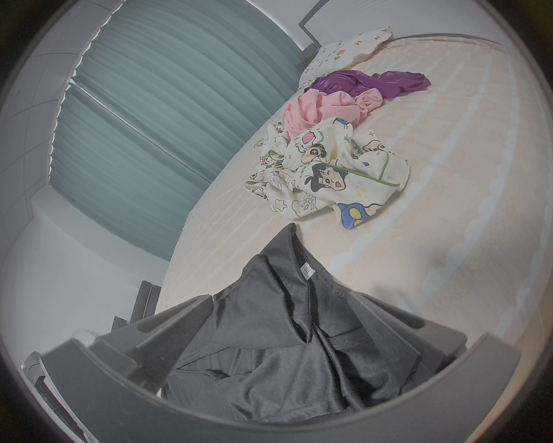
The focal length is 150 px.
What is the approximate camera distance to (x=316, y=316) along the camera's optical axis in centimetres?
12.9

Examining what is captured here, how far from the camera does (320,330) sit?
0.12 m

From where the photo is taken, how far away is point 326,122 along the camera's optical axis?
168 mm

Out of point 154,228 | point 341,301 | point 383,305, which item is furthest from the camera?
point 154,228

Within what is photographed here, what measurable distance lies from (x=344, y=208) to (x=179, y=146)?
1.73 metres

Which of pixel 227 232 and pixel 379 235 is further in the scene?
pixel 227 232

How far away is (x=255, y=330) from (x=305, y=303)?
0.07 meters

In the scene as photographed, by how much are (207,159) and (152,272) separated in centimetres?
188.1

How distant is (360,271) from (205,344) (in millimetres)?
274

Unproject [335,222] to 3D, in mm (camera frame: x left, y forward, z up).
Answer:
(-77, 185, 0)

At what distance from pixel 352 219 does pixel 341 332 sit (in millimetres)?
110

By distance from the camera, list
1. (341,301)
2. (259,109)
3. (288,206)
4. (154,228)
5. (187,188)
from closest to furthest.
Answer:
(341,301) < (288,206) < (259,109) < (187,188) < (154,228)

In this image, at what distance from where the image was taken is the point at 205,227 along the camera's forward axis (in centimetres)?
62.4

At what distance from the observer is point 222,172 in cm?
115.2

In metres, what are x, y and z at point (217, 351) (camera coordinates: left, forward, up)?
(0.092, 0.180, -0.202)

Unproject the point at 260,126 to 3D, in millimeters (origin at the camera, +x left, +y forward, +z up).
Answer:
(161, 1371, 975)

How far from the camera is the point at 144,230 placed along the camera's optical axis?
170.8 cm

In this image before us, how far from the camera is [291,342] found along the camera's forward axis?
0.396 ft

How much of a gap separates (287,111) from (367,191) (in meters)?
0.23

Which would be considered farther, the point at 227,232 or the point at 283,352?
the point at 227,232

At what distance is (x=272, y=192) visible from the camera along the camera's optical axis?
25.1 centimetres

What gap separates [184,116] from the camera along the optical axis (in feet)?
3.67

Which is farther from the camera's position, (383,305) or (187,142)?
(187,142)
